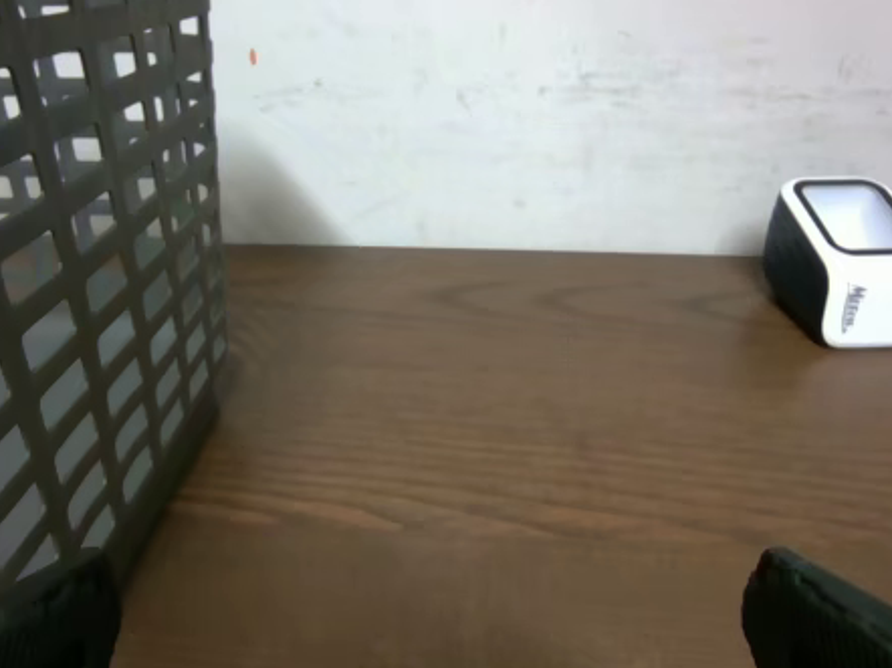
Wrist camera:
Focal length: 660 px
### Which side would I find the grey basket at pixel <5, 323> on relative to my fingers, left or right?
left

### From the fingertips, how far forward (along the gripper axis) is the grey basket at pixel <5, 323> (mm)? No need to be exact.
93 mm

